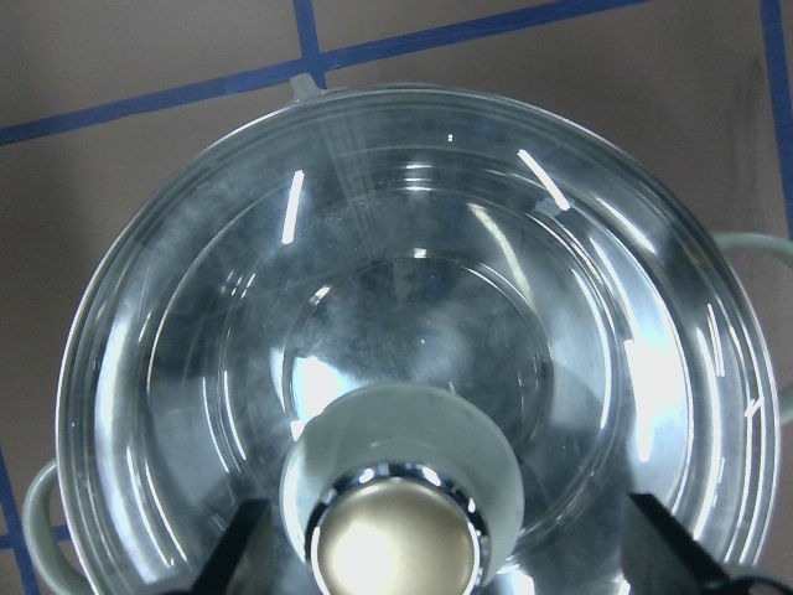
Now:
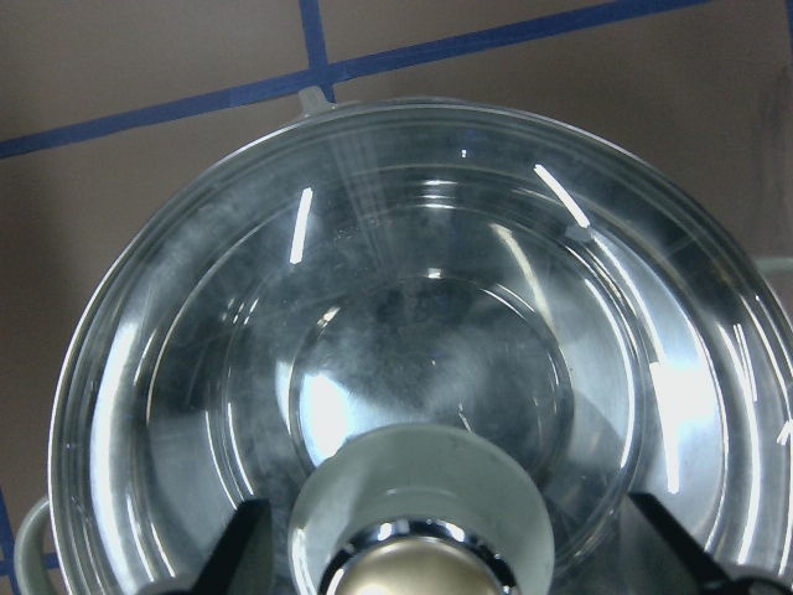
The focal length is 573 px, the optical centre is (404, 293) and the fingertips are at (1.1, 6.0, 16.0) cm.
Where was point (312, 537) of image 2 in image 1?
[301, 488]
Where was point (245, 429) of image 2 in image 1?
[240, 389]
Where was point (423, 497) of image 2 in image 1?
[403, 447]
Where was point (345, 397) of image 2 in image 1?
[337, 372]
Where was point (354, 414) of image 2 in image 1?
[345, 387]
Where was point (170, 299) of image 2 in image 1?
[170, 271]
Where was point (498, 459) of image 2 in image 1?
[472, 414]
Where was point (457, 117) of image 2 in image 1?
[437, 101]
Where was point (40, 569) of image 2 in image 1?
[50, 540]
